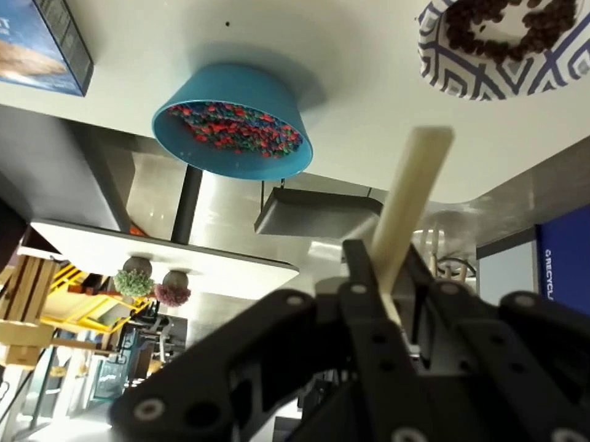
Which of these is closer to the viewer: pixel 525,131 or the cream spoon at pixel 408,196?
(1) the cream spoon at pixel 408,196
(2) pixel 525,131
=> (1)
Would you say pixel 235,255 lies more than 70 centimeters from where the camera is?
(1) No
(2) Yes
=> (2)
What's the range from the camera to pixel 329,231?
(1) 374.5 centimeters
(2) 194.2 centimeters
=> (2)
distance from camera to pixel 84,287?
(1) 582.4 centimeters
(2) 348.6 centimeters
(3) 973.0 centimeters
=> (2)
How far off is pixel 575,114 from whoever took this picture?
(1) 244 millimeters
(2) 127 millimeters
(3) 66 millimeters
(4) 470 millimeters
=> (4)
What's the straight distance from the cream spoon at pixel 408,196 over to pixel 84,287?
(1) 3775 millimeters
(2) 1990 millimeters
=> (1)
